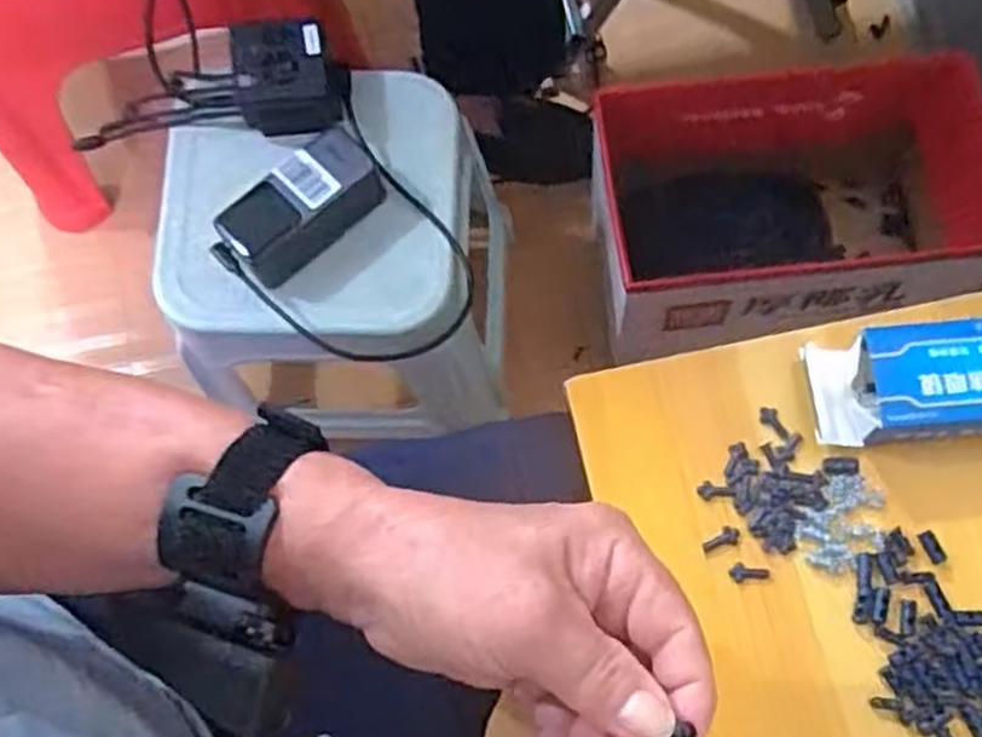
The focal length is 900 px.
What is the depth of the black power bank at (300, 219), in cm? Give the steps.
Endpoints: (239, 260), (366, 151)
Physical span ~ 13.8 cm
Apparent span = sqrt((366 - 239)**2 + (260 - 151)**2) = 167 px
Distance = focal length * physical span / apparent span = 900 * 13.8 / 167 = 74.4 cm
